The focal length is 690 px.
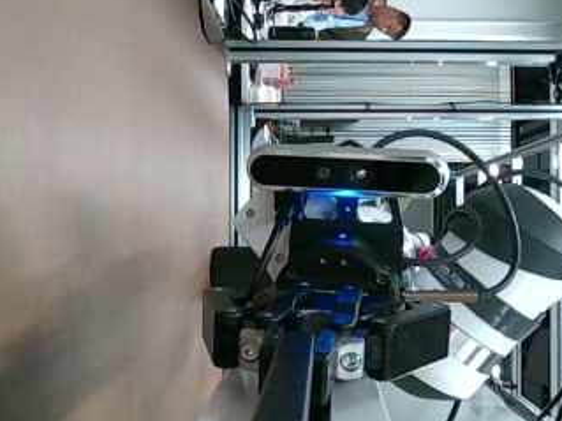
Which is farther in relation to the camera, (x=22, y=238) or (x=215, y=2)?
(x=215, y=2)

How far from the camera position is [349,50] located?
1.40m

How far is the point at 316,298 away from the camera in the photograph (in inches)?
12.12

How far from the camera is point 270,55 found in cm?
141.1

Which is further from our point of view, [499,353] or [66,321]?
[499,353]

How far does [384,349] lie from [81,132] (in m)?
0.32

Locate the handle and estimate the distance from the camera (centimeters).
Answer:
(284, 397), 16.9 centimeters

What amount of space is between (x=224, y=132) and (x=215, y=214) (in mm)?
213

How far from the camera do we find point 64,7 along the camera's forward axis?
18.97 inches

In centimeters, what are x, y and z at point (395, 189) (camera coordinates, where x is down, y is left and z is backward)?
(-1.1, -5.8, -34.5)

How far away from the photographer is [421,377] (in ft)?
1.80

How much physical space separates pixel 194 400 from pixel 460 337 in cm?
57.4

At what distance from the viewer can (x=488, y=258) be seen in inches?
21.15

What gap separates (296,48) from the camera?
140.7 cm

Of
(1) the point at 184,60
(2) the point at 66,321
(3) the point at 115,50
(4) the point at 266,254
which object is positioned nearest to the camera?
(4) the point at 266,254

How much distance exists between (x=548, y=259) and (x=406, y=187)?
24.7cm

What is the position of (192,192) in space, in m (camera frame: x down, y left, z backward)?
(-0.025, 0.127, -1.008)

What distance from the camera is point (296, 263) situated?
1.097ft
